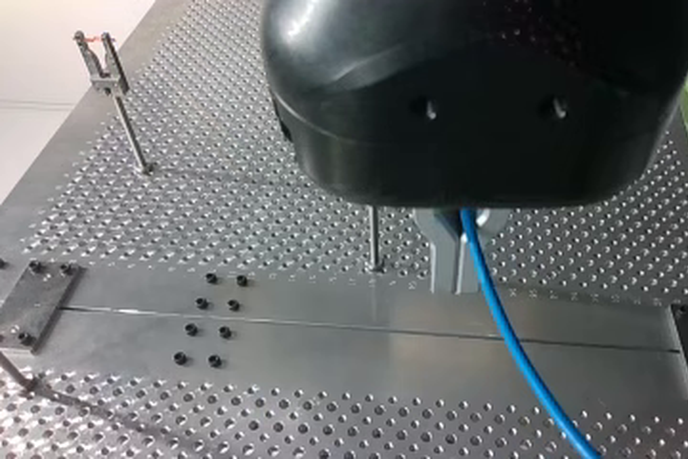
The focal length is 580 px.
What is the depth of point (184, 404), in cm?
48.5
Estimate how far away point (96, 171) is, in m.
0.673
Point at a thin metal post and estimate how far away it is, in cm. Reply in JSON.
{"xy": [375, 262], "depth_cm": 59.1}
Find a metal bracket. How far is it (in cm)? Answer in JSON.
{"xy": [41, 291], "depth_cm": 55.3}
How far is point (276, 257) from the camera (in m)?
0.598
